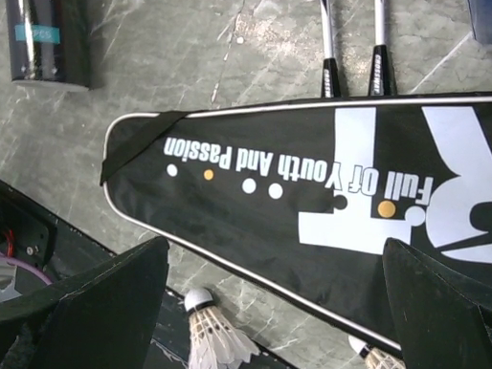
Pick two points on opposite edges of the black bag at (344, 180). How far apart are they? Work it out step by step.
True span ≈ 16.9 cm
Edges: (342, 99), (350, 332)
Span in the image = √((350 − 342)² + (332 − 99)²) = 233 px
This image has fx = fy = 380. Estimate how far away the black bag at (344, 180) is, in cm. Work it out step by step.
Distance = focal length × true span ÷ span in the image = 380 × 16.9 ÷ 233 = 27.6 cm
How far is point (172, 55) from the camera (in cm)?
35.4
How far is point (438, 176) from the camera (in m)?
0.247
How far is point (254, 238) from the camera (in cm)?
30.7
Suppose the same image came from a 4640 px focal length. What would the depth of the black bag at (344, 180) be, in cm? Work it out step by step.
Distance = focal length × true span ÷ span in the image = 4640 × 16.9 ÷ 233 = 336.5 cm
